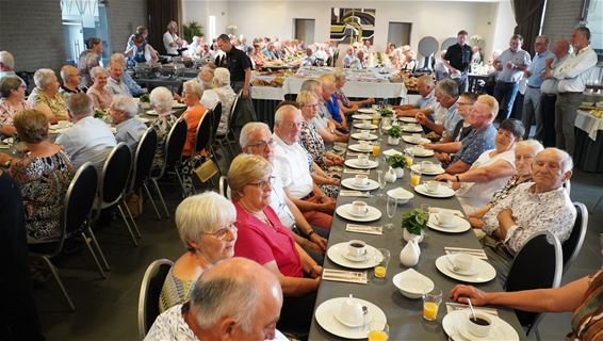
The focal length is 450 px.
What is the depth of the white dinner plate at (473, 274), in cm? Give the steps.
Edges: (434, 263), (496, 273)
Actual size ≈ 27.0 cm
Size in the image = √((496 - 434)² + (273 - 263)²) = 63 px
Distance = focal length · actual size / size in the image = 450 · 27.0 / 63 = 192.9 cm
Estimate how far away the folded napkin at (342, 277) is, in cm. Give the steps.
Edges: (321, 274), (367, 278)
Actual size ≈ 19.4 cm
Size in the image = √((367 - 321)² + (278 - 274)²) = 46 px
Distance = focal length · actual size / size in the image = 450 · 19.4 / 46 = 189.8 cm
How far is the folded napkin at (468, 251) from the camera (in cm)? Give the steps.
Edges: (443, 248), (486, 255)
Actual size ≈ 20.8 cm
Size in the image = √((486 - 443)² + (255 - 248)²) = 44 px
Distance = focal length · actual size / size in the image = 450 · 20.8 / 44 = 212.7 cm
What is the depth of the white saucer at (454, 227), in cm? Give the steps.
Edges: (427, 223), (470, 225)
Actual size ≈ 23.3 cm
Size in the image = √((470 - 427)² + (225 - 223)²) = 43 px
Distance = focal length · actual size / size in the image = 450 · 23.3 / 43 = 243.8 cm
